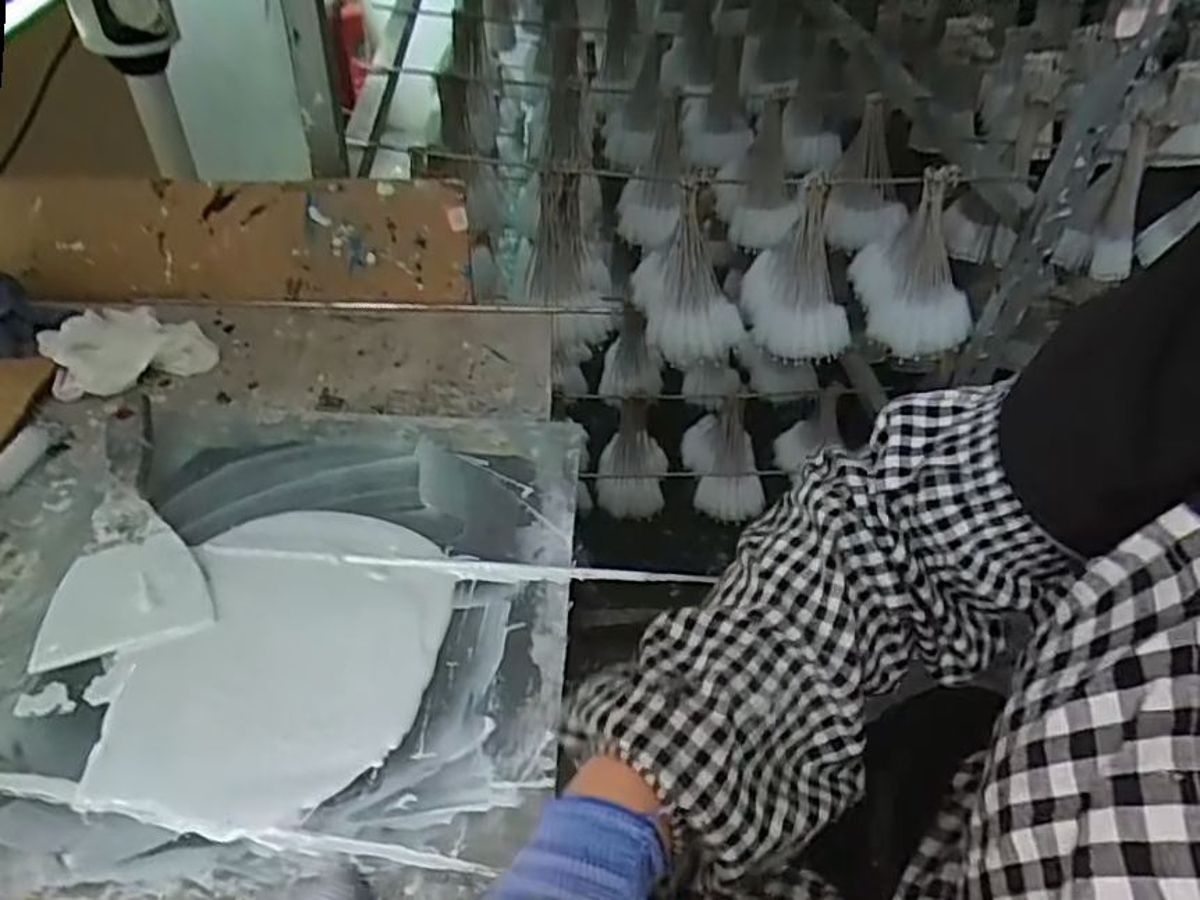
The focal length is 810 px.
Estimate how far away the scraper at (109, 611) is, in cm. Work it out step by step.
Opposite edges: (29, 659), (214, 604)
True size ≈ 11.7 cm
Size in the image = √((214 − 29)² + (659 − 604)²) = 193 px
Depth = focal length × true size ÷ size in the image = 810 × 11.7 ÷ 193 = 49.1 cm
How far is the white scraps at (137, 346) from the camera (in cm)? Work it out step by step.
Opposite edges: (52, 390), (218, 348)
True size ≈ 14.0 cm
Size in the image = √((218 − 52)² + (390 − 348)²) = 171 px
Depth = focal length × true size ÷ size in the image = 810 × 14.0 ÷ 171 = 66.3 cm
